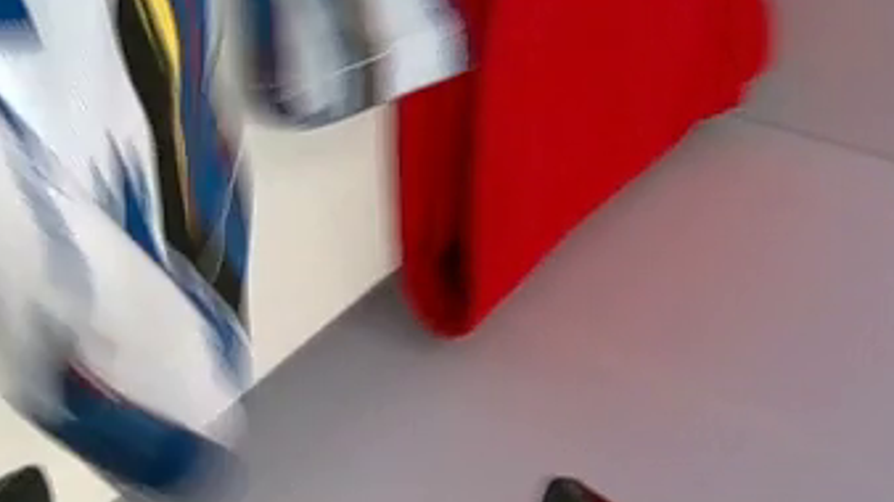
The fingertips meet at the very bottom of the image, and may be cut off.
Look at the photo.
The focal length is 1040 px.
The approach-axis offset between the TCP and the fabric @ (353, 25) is 18 centimeters.
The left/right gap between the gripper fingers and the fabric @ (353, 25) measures 1 centimeter to the right.
